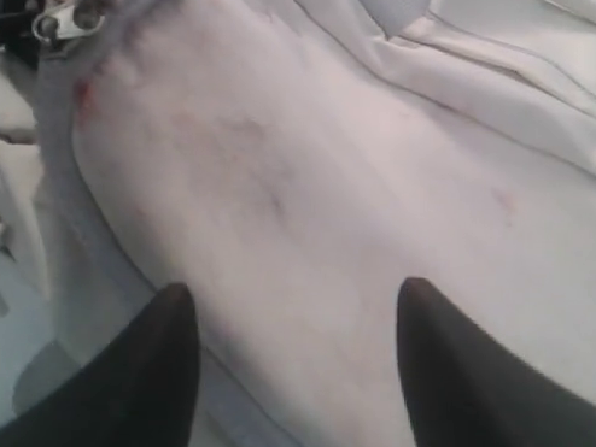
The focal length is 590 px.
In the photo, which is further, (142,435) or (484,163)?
(484,163)

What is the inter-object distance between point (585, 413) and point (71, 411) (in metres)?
0.062

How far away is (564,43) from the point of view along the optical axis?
353 mm

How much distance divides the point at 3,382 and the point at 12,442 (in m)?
0.228

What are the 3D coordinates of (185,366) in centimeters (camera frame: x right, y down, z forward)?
(-2.0, 2.5, 10.6)

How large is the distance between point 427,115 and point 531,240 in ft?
0.251

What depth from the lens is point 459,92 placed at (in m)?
0.292

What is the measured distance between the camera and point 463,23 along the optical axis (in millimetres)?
346

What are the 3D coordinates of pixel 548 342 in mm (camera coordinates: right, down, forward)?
(108, 51, 266)

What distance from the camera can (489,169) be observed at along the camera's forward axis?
0.949 ft

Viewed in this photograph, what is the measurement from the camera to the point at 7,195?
17.1 centimetres

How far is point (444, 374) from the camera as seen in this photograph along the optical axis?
3.55 inches

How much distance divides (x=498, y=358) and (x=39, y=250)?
12.9 cm

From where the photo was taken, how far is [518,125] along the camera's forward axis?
295mm

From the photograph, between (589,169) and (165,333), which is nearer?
(165,333)

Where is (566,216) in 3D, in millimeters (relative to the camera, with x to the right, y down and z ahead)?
(128, -4, 290)

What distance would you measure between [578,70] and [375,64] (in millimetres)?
132

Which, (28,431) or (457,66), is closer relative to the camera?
(28,431)

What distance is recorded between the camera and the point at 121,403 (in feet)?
0.258

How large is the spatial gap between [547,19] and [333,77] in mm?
170

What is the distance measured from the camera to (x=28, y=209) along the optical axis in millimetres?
168
